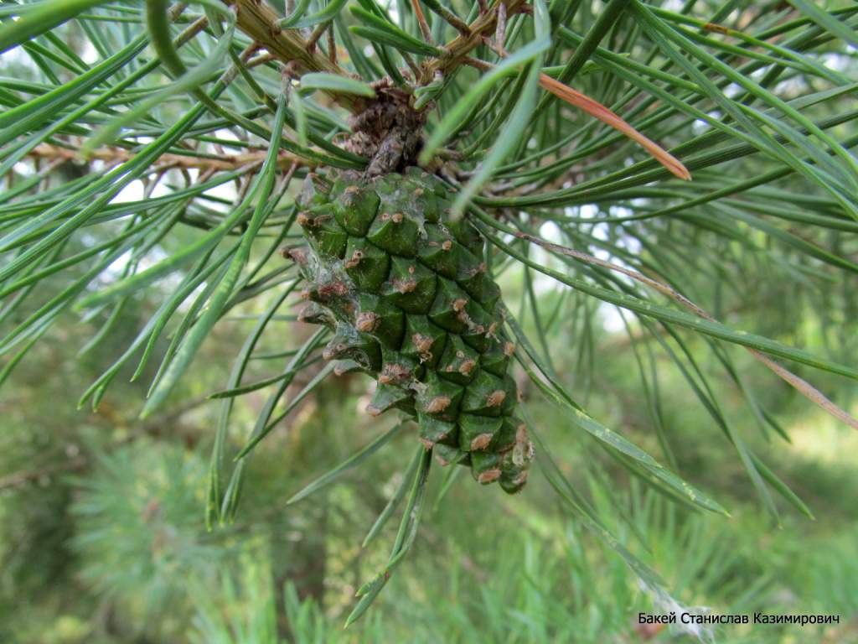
The range from the camera to the green pine cone at (416, 314) is 9.3 centimeters.
The point at (416, 378) lies at roughly 9.6 centimeters from the camera.
The distance from the camera to the point at (368, 319) is 9.0 centimeters.
In this image, the depth of the point at (371, 107) is roughly 9.6 centimeters.
Looking through the camera, the point at (465, 352) is about 9.5 centimeters away.
